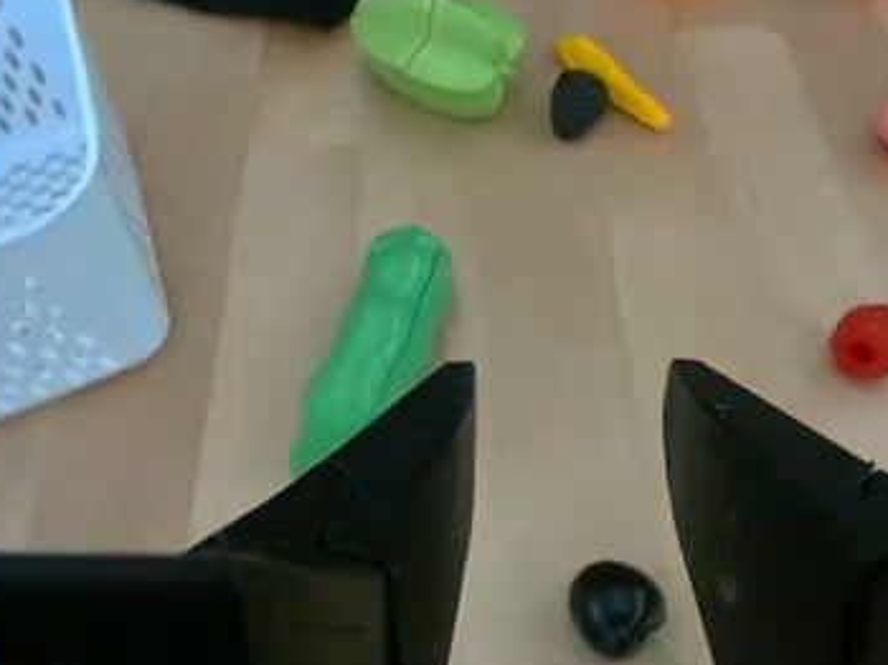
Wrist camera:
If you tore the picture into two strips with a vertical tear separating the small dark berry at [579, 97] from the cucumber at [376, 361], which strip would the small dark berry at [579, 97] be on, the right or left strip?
right
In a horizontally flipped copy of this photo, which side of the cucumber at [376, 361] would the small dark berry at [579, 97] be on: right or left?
left
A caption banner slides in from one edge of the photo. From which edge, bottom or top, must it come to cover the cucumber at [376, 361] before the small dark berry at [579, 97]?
bottom
